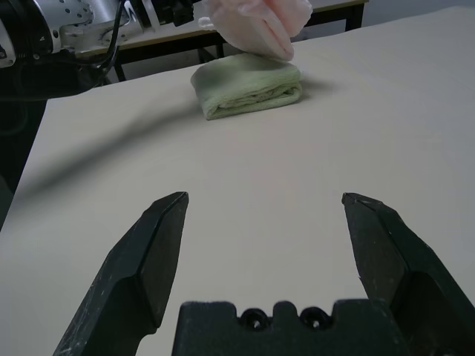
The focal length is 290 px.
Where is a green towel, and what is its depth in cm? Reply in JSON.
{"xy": [241, 83], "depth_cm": 46.0}
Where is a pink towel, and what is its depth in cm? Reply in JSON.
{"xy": [256, 26], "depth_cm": 43.0}
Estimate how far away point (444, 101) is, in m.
0.460
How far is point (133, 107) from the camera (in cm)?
53.2
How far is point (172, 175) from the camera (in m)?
0.356
